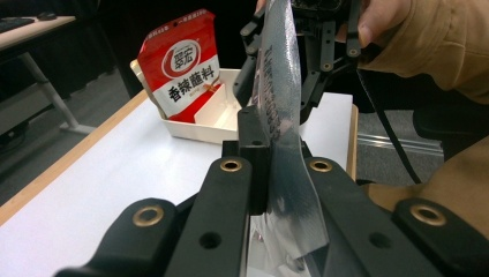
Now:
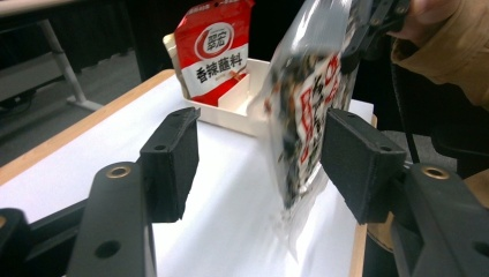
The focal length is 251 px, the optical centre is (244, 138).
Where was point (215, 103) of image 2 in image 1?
[191, 120]
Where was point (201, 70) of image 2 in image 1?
[173, 89]
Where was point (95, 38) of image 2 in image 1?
[79, 61]
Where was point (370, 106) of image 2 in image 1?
[349, 97]
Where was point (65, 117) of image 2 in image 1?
[60, 144]
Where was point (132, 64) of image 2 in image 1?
[119, 81]
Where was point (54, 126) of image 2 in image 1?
[51, 155]
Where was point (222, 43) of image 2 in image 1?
[189, 59]
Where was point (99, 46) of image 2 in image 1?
[84, 69]
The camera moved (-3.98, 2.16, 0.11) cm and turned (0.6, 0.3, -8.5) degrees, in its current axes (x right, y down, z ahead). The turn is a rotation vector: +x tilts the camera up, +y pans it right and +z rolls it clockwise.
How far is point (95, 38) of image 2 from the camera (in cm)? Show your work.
Same point in image 1: (79, 61)
Lens distortion: small
With the camera's turn undone = (79, 61) rotated by (-0.6, -0.3, 8.5) degrees = (91, 40)
Disparity in x = 91 - 95 = -4 px, too small to triangulate
Estimated depth: about 221.8 cm
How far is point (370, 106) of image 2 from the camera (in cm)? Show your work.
Same point in image 1: (349, 97)
Lens distortion: small
With the camera's turn undone = (349, 97) rotated by (-0.6, -0.3, 8.5) degrees = (352, 116)
Disparity in x = 352 - 370 = -18 px
Pixels from centre = 352 - 244 = 108 px
Depth = (focal length * move right - pixels from centre * move ahead) / disparity = (251 * (-3.98) - 108 * 0.11) / (-18) = (-998.98 - 11.88) / (-18) = -1010.86 / (-18) = 56.2 cm
